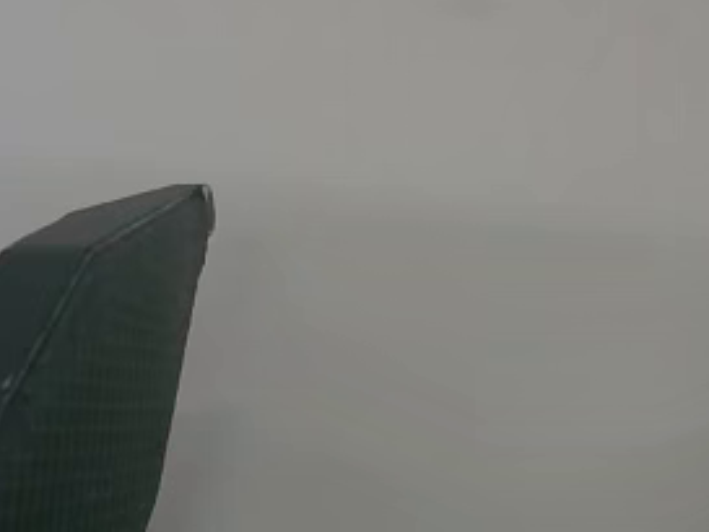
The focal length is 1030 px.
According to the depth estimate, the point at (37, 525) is 6.8 cm from the camera.
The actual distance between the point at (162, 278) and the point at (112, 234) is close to 0.9 cm.
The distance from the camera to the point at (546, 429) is 10.4 cm.
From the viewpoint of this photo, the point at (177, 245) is 9.5 cm away.
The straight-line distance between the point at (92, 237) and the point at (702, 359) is 6.2 cm.
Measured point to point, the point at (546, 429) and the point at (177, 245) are 4.1 cm apart.
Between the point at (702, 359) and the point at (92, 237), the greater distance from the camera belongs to the point at (702, 359).
